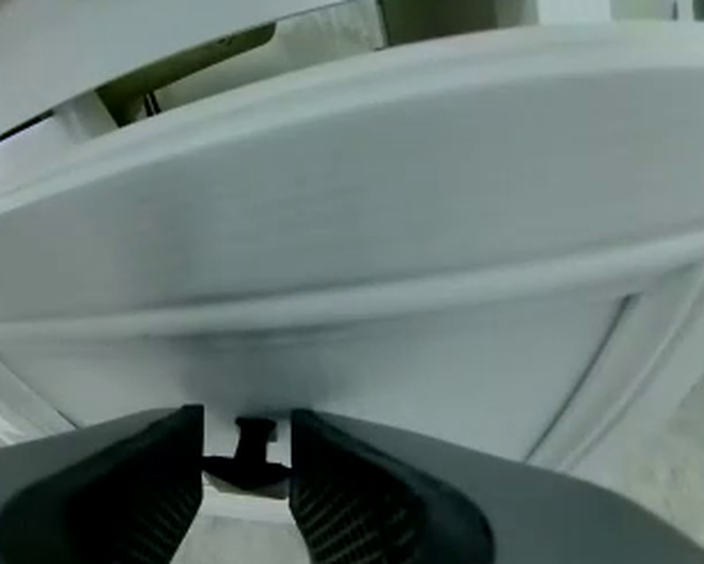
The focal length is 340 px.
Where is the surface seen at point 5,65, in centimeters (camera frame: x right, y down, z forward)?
(-21.5, -13.9, 12.2)

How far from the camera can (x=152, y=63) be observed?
0.144 meters

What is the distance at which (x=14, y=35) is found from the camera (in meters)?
0.113

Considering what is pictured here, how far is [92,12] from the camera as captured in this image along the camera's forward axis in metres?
0.119

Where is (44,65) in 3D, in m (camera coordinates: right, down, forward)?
(-0.181, -0.133, 0.130)

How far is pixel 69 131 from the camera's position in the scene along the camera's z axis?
0.165m

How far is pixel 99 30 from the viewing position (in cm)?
12.7

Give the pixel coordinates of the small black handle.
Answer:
[253, 457]

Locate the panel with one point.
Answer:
(397,223)

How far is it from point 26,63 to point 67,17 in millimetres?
47

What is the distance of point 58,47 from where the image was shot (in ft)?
0.413

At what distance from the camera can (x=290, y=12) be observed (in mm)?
139

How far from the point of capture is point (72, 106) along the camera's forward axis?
0.159m
